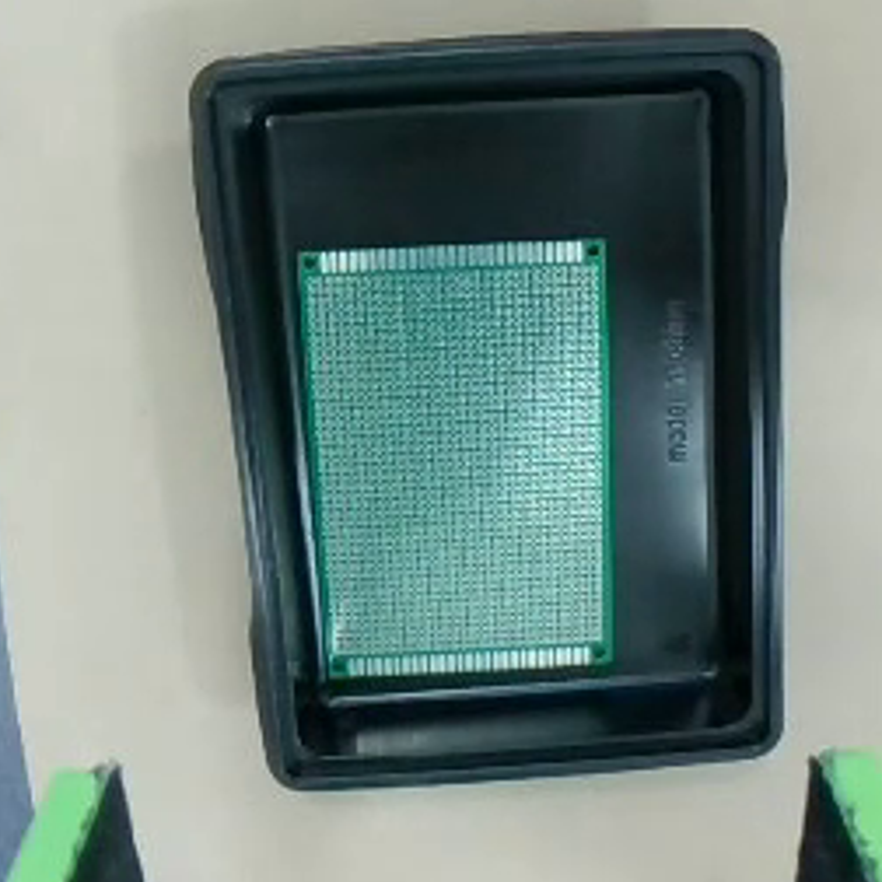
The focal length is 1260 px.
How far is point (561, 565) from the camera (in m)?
0.340
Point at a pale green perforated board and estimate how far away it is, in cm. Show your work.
Location: (456, 362)
Endpoints: (450, 249), (469, 668)
Size in the image = √((469 − 450)² + (668 − 249)²) = 419 px
Physical size ≈ 11.6 cm
Distance = focal length × physical size ÷ size in the image = 1260 × 11.6 ÷ 419 = 34.9 cm
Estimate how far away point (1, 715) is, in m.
1.284
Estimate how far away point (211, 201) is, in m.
0.284
